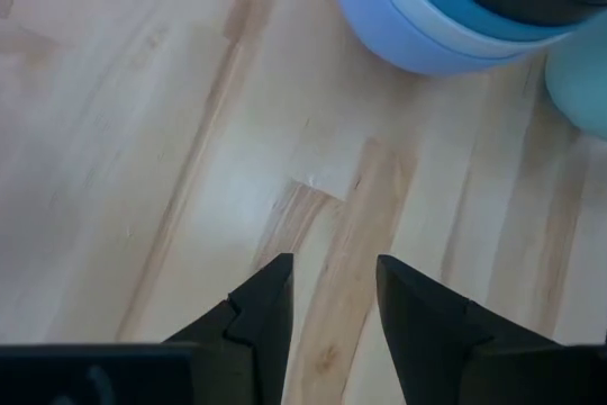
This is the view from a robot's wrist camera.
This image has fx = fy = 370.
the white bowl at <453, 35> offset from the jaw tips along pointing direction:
92 mm
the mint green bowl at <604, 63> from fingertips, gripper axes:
184 mm to the right, 63 mm up, 155 mm forward
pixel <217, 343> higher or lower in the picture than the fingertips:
lower
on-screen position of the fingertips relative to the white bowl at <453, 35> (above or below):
below
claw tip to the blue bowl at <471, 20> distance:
133 mm
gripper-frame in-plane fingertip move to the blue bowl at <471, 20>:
65 mm to the right, 79 mm up
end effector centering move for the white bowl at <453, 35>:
61 mm to the right, 73 mm up
